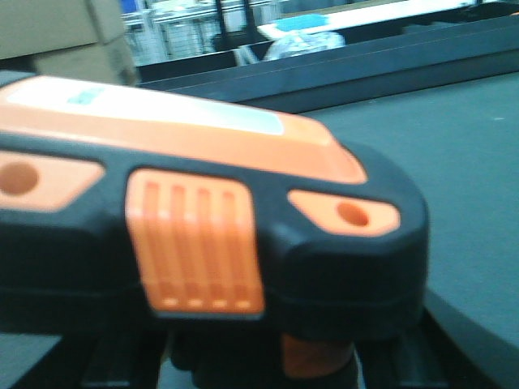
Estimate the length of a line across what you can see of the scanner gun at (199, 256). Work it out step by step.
True size ≈ 6.6 cm
Edge pixels: (180, 365), (226, 104)
Size in the image = sqrt((226 - 180)^2 + (365 - 104)^2) = 265 px
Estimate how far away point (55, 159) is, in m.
0.063
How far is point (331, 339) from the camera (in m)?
0.069
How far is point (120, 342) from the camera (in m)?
0.084
